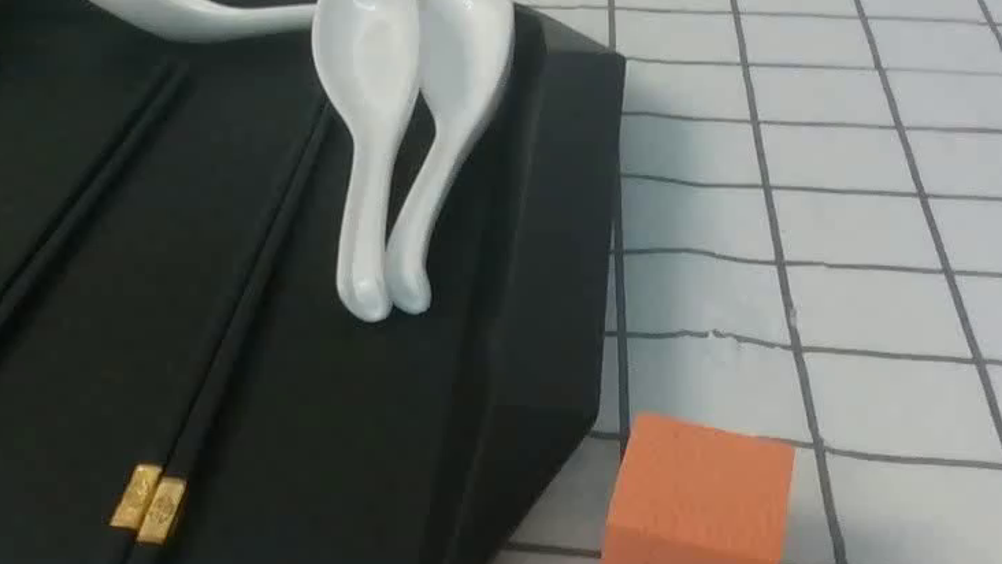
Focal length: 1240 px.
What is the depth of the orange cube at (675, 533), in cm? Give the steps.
Actual span ≈ 3.6 cm
Edges: (607, 519), (781, 556)
Span in pixels = √((781 - 607)² + (556 - 519)²) = 178 px
Depth = focal length · actual span / span in pixels = 1240 · 3.6 / 178 = 25.1 cm
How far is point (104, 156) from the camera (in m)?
0.44
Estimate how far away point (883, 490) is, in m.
0.32
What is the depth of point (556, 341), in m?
0.32
